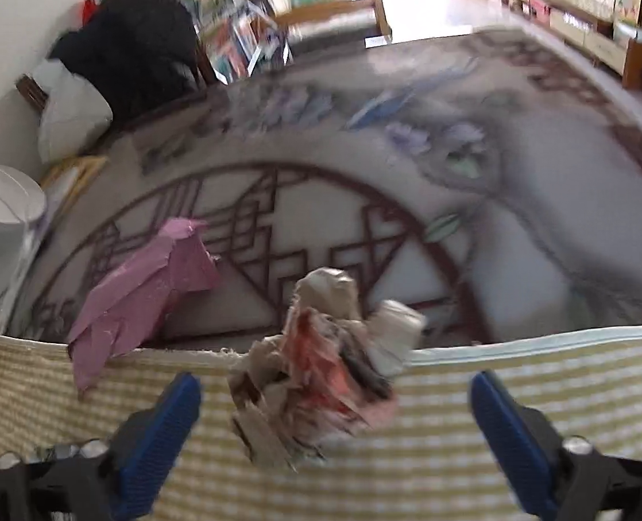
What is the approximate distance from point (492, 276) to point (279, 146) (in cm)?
21.9

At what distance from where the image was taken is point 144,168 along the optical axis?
0.38m

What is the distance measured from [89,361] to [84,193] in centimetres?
31.5

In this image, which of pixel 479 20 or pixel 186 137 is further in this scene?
pixel 479 20

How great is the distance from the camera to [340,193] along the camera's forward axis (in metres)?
0.25

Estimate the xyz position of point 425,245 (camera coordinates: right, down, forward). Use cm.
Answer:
(6.1, -0.9, 20.4)

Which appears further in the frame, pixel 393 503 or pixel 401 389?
pixel 401 389

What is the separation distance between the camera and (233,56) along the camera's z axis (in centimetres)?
108.5

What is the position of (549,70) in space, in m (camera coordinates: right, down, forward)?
(0.259, -0.225, 0.304)

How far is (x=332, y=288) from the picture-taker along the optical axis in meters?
0.15

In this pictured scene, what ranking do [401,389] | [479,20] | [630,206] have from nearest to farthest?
[401,389] → [630,206] → [479,20]

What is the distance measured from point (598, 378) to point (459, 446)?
7.8cm

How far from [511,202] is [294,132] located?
206 millimetres

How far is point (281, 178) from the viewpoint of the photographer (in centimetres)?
28.0

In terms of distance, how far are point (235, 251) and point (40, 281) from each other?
27.5cm

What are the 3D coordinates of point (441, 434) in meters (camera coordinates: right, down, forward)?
(0.053, 0.077, 0.137)

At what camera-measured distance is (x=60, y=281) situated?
0.30 metres

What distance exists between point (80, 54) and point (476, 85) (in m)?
0.69

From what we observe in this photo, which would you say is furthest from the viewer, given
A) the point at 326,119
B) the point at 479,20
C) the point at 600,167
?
the point at 479,20

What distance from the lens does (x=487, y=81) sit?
30.5cm

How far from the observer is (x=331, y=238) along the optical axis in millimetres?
226

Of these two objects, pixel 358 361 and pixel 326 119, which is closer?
pixel 358 361

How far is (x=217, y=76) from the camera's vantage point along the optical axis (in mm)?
750
